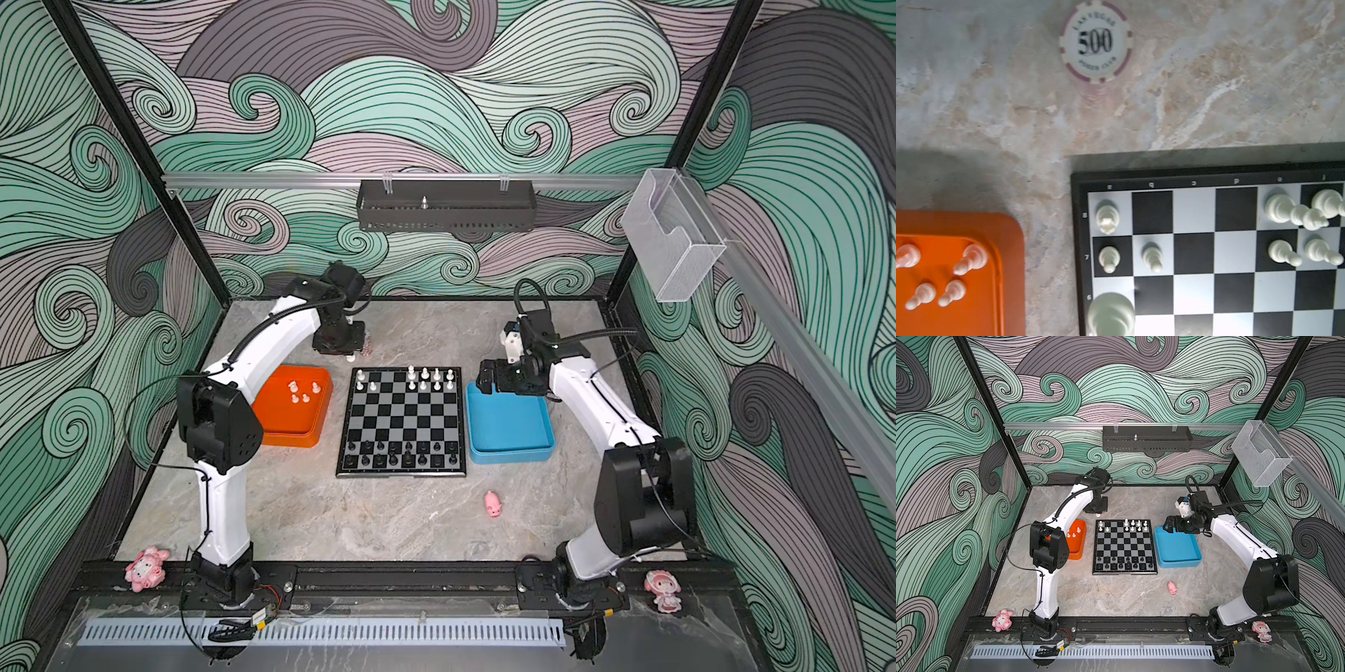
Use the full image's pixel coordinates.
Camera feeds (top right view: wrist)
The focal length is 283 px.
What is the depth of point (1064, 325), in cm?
24.9
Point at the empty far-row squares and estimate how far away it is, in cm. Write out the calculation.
Position in the image: (1193, 209)
Edge pixels: (1194, 189), (1194, 232)
Apparent size = 232 − 189 = 43 px
Real size ≈ 3.1 cm
Distance from the camera = focal length × real size / apparent size = 283 × 3.1 / 43 = 20.4 cm
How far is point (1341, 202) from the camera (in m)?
0.197
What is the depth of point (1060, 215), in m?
0.235
